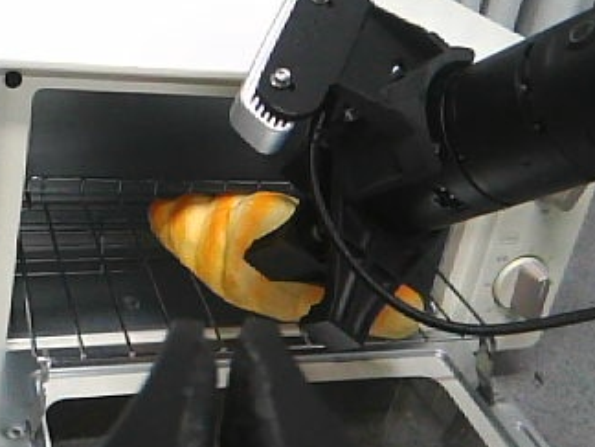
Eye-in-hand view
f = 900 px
Q1. how far apart the spot at (393, 37) and the spot at (404, 289)
(Unit: m)
A1. 0.103

Q2. Is the spot at (8, 370) nearer to the point the photo was taken from than the spot at (586, 135)? Return a boolean.
A2. false

Q3. Find which of the spot at (340, 114) and the spot at (456, 287) lies farther from the camera.
A3. spot at (456, 287)

